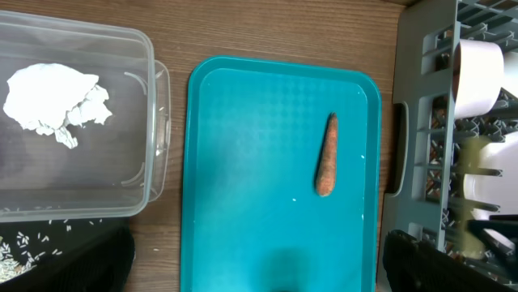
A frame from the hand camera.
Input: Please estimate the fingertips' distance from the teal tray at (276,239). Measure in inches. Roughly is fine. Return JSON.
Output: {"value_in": 13}
